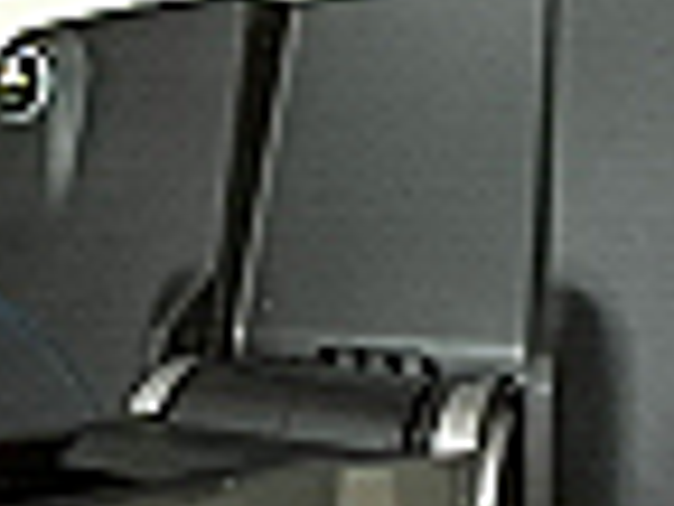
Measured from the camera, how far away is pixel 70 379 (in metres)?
0.53

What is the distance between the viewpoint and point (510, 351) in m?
0.44

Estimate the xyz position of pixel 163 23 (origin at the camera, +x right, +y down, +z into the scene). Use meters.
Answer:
(-0.114, -0.151, 0.549)

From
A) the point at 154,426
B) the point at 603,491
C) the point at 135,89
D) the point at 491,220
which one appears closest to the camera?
the point at 154,426

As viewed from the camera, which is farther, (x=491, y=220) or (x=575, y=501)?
(x=491, y=220)

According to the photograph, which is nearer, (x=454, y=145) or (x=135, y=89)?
(x=454, y=145)

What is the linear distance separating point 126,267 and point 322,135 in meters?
0.15

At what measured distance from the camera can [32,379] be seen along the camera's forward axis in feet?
1.78

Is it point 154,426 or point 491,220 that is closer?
point 154,426

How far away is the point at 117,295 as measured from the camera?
526 mm

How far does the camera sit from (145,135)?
539mm

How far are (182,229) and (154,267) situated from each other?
0.03 m

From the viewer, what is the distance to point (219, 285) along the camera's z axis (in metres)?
0.50

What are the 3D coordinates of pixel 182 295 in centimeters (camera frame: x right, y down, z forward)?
(-9.3, 2.5, 50.6)

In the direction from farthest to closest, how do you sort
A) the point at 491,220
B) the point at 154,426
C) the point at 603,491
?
the point at 491,220 → the point at 603,491 → the point at 154,426

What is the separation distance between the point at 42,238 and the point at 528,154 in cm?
31.8

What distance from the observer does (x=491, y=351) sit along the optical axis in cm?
44.7

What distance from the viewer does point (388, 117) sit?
51.1 cm

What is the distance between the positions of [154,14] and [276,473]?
1.297 feet

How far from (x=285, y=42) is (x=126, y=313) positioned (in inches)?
7.96

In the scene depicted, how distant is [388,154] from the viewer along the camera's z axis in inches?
19.89

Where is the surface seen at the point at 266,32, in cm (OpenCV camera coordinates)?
(-4.5, -14.1, 53.7)

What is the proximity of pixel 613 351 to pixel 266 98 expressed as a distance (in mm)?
262
